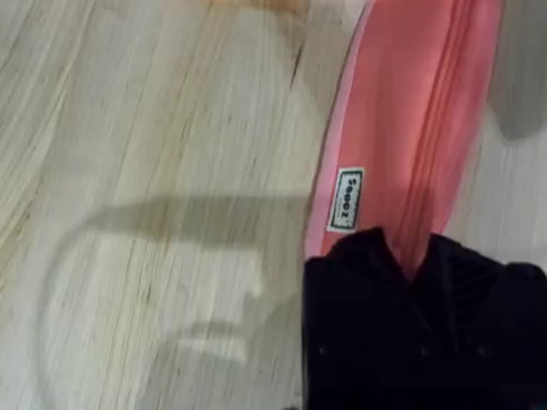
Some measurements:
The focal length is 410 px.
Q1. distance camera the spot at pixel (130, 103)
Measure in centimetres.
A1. I'd say 27.1 cm.

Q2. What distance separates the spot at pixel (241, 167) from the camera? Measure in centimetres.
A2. It's roughly 26.9 cm from the lens.

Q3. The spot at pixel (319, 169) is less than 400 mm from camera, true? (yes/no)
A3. Yes.

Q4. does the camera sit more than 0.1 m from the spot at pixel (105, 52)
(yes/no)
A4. Yes.

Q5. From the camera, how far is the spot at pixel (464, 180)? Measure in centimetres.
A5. That's 27.4 cm.

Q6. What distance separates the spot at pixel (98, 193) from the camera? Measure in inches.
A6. It's 10.4 in away.

